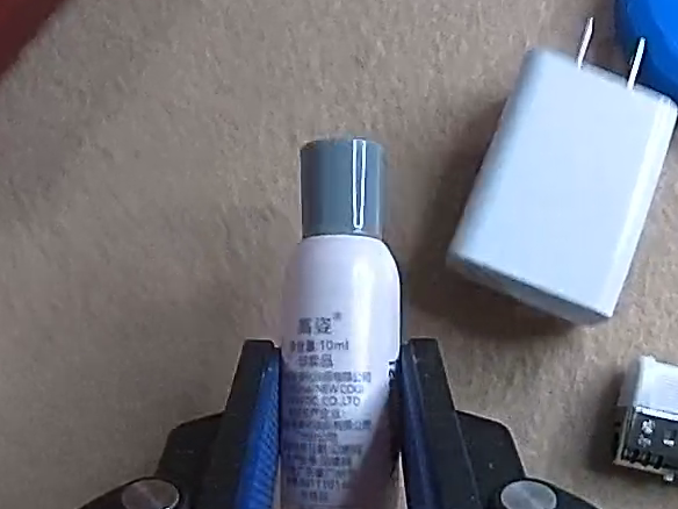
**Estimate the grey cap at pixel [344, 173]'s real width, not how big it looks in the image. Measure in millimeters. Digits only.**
14

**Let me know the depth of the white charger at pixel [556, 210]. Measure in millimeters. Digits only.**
133

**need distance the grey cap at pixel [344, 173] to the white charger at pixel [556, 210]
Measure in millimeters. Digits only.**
44

